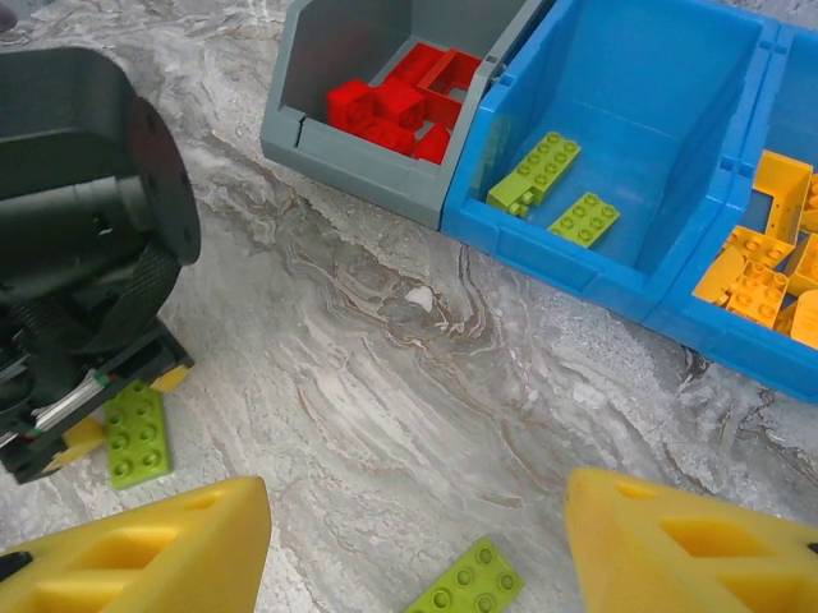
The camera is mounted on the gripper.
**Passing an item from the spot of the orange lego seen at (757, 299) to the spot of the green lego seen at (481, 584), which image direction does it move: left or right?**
Left

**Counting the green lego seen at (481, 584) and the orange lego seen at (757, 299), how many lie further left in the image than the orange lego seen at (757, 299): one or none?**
One

